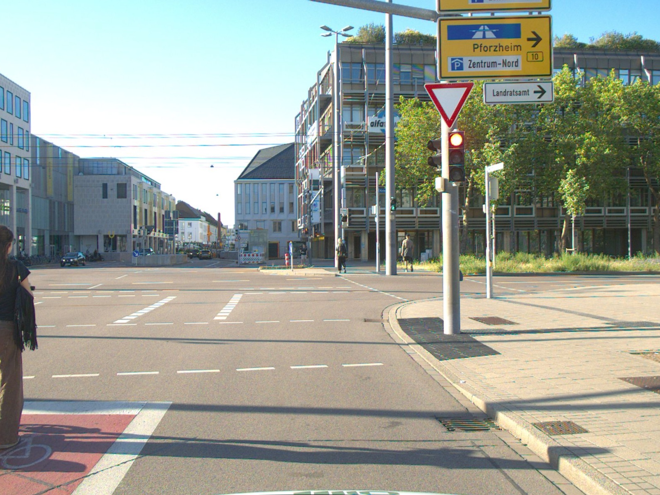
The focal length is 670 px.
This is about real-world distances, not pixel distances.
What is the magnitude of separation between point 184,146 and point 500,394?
1255 inches

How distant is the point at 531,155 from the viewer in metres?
57.3

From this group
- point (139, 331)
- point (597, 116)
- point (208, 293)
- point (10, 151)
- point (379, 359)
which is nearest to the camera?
point (379, 359)

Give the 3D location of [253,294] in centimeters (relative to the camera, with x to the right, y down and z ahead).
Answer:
(-229, 134, 1970)

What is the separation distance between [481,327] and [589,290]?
10.3 m

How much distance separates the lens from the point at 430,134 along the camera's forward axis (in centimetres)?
5638

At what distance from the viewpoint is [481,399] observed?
660 cm

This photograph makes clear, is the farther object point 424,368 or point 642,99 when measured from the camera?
point 642,99

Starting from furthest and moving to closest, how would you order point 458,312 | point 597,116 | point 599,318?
point 597,116 > point 458,312 > point 599,318

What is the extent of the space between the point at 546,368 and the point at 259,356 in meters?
3.68

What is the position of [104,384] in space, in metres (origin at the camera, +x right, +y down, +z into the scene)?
(-2.45, 1.42, 7.19)

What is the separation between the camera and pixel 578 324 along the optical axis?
12.1m

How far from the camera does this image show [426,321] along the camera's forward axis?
13340mm

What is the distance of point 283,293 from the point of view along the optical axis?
20.3 metres

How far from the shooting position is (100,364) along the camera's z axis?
8332mm

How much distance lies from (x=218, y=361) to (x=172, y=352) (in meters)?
0.93

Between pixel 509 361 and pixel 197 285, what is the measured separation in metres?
16.9

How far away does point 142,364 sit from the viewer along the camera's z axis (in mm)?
8327

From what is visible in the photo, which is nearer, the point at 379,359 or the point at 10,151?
the point at 379,359

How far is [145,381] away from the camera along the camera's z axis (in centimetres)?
730

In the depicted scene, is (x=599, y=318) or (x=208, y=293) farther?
(x=208, y=293)

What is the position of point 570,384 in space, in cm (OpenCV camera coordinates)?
(255, 138, 715)

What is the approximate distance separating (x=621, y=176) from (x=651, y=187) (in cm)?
330
